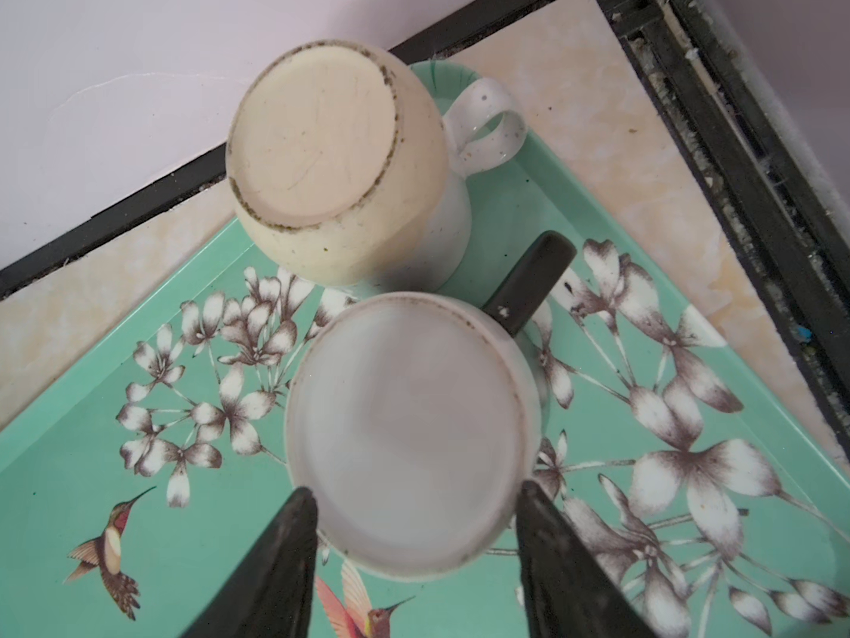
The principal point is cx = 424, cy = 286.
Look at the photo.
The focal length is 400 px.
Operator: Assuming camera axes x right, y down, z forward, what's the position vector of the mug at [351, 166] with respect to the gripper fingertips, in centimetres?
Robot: (-1.9, -8.4, 3.8)
